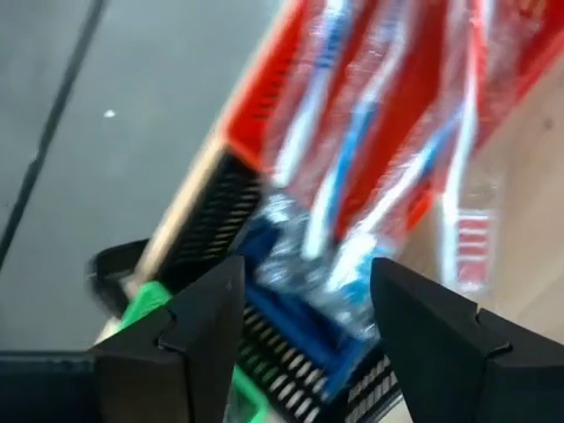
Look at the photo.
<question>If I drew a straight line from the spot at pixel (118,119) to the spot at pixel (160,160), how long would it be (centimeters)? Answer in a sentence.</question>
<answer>Taking depth into account, the spot at pixel (118,119) and the spot at pixel (160,160) are 26.9 centimeters apart.</answer>
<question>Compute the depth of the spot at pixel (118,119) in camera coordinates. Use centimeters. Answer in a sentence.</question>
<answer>The z-distance from the camera to the spot at pixel (118,119) is 148.4 centimeters.</answer>
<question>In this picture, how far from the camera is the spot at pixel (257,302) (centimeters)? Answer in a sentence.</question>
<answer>The depth of the spot at pixel (257,302) is 25.6 centimeters.</answer>
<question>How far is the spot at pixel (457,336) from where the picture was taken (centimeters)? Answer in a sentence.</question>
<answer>The spot at pixel (457,336) sits 6.5 centimeters from the camera.</answer>
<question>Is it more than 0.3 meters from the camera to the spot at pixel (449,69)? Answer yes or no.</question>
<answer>no</answer>
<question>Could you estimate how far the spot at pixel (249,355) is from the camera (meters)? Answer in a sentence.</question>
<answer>In this image, the depth of the spot at pixel (249,355) is roughly 0.237 meters.</answer>
